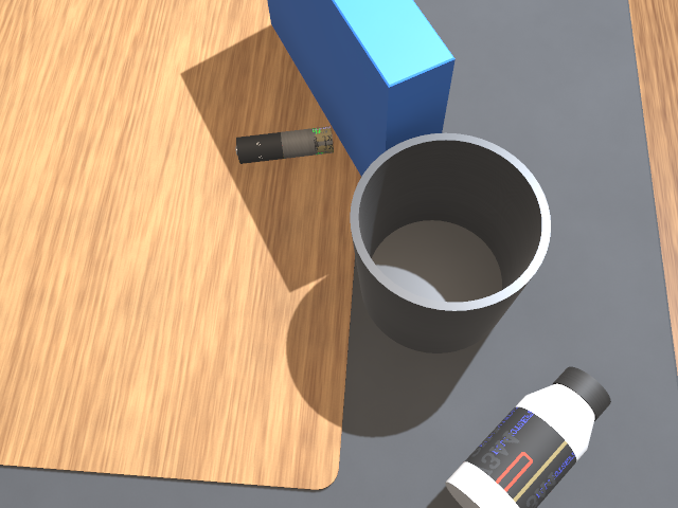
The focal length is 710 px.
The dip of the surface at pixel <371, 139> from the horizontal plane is 90°.
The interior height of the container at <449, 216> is 0.087 m.
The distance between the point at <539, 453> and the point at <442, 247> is 0.145 m.
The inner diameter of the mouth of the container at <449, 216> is 0.095 m.
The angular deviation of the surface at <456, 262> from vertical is 90°.
